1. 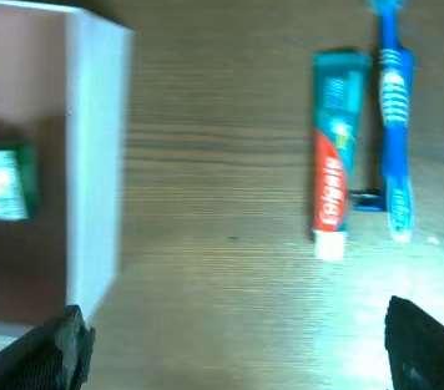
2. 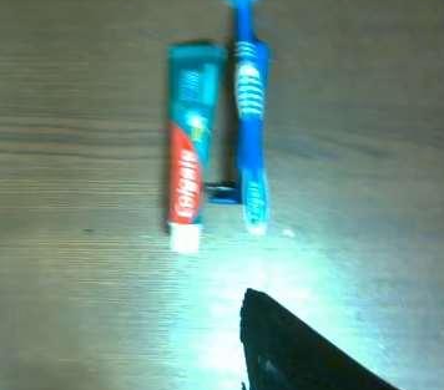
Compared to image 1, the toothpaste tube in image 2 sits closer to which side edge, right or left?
Left.

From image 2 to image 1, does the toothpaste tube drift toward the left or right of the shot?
Right.

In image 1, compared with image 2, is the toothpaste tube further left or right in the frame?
Right.

